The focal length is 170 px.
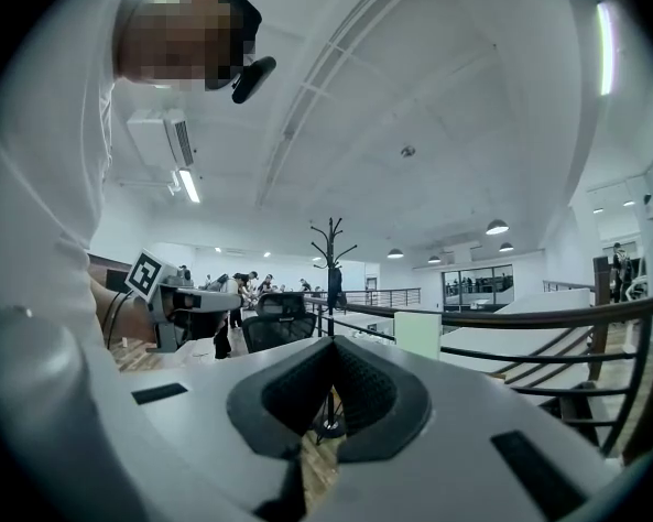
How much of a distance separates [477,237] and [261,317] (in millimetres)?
7384

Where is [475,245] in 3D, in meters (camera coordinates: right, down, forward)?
(5.553, -0.565, 4.929)

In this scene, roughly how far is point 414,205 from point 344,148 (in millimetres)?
2920

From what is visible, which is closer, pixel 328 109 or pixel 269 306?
pixel 269 306

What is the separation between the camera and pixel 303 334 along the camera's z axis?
1.151 metres

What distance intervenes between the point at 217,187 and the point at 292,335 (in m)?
4.045

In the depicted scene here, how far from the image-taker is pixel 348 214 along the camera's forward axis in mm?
5189

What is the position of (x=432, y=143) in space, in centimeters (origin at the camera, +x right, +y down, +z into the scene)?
(188.0, -209.7, 227.3)

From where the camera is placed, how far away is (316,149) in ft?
8.811

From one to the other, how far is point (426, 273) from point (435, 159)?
18.031ft

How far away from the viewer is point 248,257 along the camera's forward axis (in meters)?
5.680

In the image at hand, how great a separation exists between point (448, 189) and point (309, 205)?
381.9 cm

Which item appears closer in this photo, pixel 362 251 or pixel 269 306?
pixel 269 306

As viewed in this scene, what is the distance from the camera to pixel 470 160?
2.367 meters

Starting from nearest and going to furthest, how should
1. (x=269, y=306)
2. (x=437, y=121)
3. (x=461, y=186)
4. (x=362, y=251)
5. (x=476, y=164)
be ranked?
(x=269, y=306), (x=437, y=121), (x=476, y=164), (x=461, y=186), (x=362, y=251)

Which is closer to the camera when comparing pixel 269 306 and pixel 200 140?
pixel 269 306

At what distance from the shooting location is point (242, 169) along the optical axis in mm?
2945

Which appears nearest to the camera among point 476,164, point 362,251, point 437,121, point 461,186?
point 437,121

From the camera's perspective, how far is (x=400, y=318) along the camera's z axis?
0.832 metres

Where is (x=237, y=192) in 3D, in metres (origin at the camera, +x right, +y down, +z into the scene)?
(-2.254, -1.715, 3.736)

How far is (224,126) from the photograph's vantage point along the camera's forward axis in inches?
74.20

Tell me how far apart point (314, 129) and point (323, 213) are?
2.959 m

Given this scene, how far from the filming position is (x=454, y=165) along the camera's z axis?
2.646 meters
